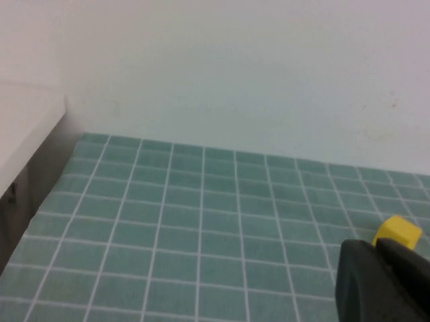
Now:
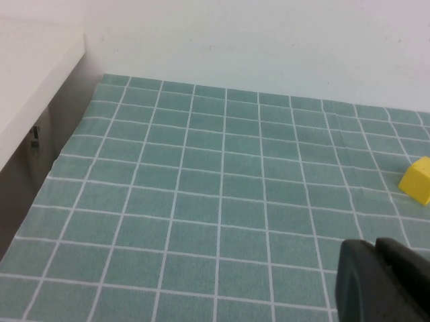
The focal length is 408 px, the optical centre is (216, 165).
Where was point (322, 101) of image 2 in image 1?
[296, 160]
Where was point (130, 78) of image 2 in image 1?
[109, 136]
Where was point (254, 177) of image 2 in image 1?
[232, 234]
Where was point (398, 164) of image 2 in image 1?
[370, 222]
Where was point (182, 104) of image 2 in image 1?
[161, 162]
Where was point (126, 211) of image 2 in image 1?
[104, 270]
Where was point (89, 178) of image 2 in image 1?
[66, 236]
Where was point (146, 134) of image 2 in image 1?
[125, 191]
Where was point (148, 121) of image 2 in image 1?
[127, 179]
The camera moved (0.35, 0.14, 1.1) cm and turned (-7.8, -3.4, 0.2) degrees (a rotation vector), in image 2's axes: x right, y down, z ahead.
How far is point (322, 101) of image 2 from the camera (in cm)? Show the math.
In image 1: (296, 160)
Lens distortion: small
Corrected for the turn = (296, 160) rotated by (7.8, 3.4, -0.2) degrees = (322, 103)
Shift in y = 103 − 101 = 2 px, too small to triangulate
Depth by eye ≈ 64.0 cm
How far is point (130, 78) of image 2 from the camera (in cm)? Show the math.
In image 1: (109, 136)
Lens distortion: small
Corrected for the turn = (109, 136) rotated by (7.8, 3.4, -0.2) degrees = (133, 80)
Shift in x = 133 − 130 = 3 px, too small to triangulate
Depth by eye ≈ 62.5 cm
